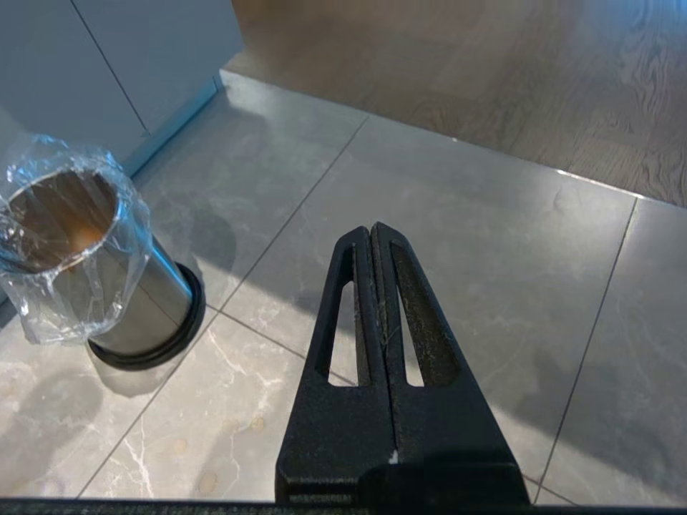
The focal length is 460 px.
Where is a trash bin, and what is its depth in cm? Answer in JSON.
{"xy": [94, 283], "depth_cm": 59.3}
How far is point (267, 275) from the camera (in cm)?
86.3
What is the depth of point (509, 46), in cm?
114.3
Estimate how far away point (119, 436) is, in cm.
73.5
